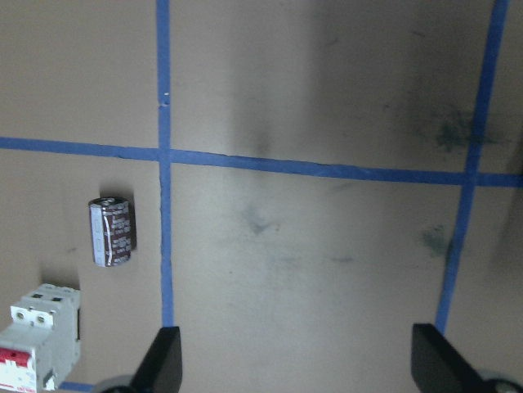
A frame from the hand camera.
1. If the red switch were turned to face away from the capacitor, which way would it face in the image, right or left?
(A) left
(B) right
(A) left
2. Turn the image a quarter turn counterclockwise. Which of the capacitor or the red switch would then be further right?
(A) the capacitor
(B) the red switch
(B) the red switch
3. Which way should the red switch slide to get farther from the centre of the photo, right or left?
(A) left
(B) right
(A) left
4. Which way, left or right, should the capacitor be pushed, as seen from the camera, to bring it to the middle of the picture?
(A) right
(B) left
(A) right
